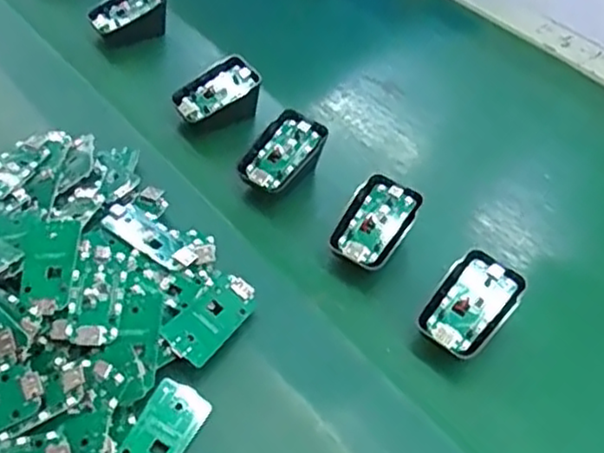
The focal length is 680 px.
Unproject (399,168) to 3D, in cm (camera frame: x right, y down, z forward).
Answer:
(7.9, -4.7, 55.0)

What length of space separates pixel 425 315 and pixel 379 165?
0.545ft

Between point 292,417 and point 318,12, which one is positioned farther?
point 318,12

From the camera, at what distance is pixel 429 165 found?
55.6cm

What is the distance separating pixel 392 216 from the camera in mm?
470

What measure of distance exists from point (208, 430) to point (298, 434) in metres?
0.050

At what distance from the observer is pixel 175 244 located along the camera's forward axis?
1.448ft

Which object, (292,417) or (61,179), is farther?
(61,179)

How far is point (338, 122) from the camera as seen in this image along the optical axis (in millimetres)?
583

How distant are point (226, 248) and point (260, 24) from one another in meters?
0.460

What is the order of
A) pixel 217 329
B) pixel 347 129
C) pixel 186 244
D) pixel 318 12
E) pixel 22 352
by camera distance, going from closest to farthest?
pixel 22 352 < pixel 217 329 < pixel 186 244 < pixel 347 129 < pixel 318 12

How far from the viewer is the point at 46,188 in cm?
46.4

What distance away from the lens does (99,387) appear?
36.6 cm

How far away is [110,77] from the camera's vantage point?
2.269 feet

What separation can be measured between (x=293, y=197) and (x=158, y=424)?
217 millimetres

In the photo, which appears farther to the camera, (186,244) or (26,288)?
(186,244)

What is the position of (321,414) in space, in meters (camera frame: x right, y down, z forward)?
(0.011, 0.107, 0.383)

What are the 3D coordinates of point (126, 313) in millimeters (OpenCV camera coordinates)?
(-102, 51, 391)

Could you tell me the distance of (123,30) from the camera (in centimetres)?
62.4

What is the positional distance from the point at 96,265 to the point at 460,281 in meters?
0.227

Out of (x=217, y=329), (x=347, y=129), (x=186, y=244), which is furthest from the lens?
(x=347, y=129)

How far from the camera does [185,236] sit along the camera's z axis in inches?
17.88
